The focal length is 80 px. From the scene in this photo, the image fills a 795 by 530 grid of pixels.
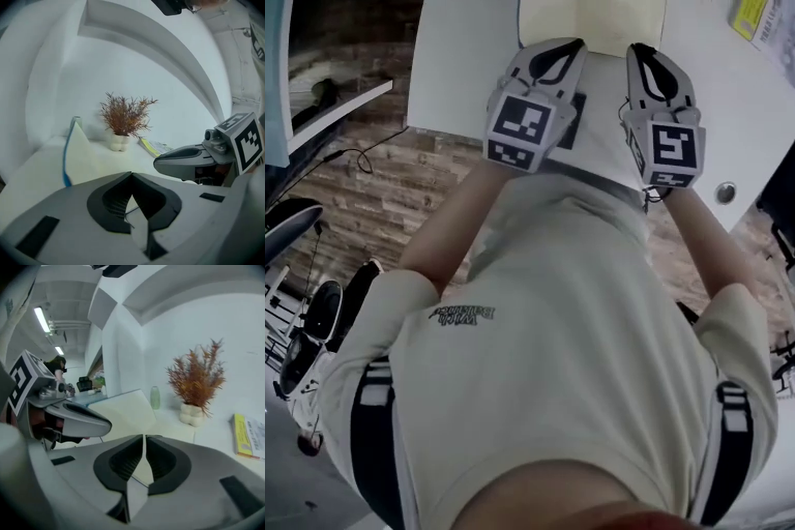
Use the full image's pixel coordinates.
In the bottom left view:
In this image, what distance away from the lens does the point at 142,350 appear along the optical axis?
48.6 cm

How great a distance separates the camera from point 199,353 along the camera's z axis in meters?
0.226

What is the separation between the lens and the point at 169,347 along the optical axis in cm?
33.3

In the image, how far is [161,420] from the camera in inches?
12.02

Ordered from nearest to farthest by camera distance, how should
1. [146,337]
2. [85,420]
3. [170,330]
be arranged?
[85,420]
[170,330]
[146,337]

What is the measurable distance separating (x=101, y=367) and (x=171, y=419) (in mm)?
1683

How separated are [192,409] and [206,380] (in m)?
0.107

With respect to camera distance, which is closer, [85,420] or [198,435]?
[85,420]

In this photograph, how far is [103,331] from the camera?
0.618 m

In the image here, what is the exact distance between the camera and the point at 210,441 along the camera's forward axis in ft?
0.464

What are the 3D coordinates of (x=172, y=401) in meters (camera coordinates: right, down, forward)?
(0.221, 0.025, 0.395)

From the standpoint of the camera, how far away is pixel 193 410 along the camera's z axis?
0.211 m

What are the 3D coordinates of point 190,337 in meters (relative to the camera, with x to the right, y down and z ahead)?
(0.246, -0.269, 0.232)

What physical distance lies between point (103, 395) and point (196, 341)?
1008mm

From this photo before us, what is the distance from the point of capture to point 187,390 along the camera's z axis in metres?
0.216

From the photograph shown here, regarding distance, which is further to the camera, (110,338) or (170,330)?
(110,338)

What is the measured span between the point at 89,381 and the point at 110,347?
225.4 centimetres
